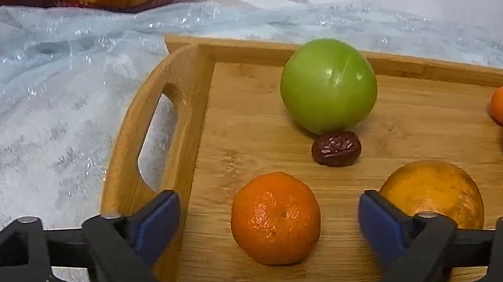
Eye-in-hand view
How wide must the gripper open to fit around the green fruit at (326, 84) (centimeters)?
5.8
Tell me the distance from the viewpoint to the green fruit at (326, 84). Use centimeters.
21.9
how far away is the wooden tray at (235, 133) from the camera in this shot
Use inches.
9.6
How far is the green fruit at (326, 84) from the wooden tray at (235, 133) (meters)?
0.067
